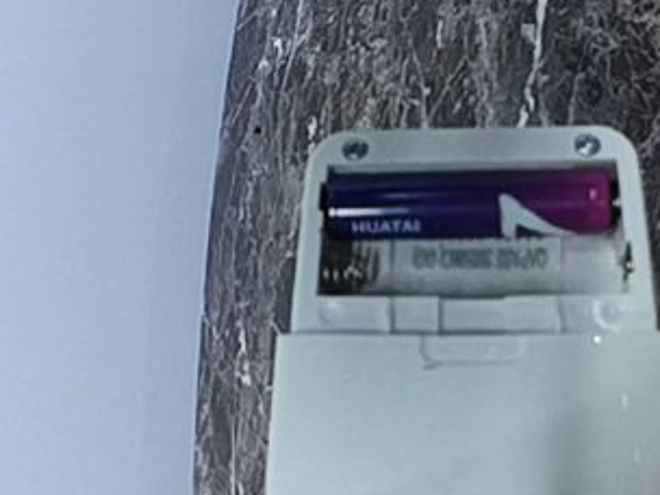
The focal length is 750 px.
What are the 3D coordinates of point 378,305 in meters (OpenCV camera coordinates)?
(0.007, 0.008, 0.105)

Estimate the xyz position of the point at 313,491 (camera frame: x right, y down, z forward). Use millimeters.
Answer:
(-3, 32, 94)

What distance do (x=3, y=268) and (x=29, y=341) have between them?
61mm

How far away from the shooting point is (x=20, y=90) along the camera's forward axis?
0.579 meters

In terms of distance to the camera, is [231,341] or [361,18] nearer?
[361,18]

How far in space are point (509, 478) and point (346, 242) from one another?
0.044 metres

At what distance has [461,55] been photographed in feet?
1.145

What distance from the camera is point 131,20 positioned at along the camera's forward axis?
631mm

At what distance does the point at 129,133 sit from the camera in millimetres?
622

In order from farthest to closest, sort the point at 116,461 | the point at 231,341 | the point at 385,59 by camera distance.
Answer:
the point at 116,461 → the point at 231,341 → the point at 385,59

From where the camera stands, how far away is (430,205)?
11.0cm

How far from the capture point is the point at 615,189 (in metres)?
0.107

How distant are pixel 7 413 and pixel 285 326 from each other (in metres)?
0.256

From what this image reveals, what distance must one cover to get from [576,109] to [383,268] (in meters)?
0.196

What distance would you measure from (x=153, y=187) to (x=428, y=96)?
1.083ft

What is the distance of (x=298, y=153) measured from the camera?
489 millimetres

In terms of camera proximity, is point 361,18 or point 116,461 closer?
point 361,18

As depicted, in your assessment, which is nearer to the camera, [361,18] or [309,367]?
[309,367]

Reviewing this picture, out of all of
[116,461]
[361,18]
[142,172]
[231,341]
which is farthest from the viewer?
[142,172]

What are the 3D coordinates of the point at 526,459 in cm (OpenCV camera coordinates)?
(2.4, 2.7, 8.9)

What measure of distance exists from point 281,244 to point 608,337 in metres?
0.405

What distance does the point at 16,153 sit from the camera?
1.884 feet

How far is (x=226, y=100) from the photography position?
2.060ft
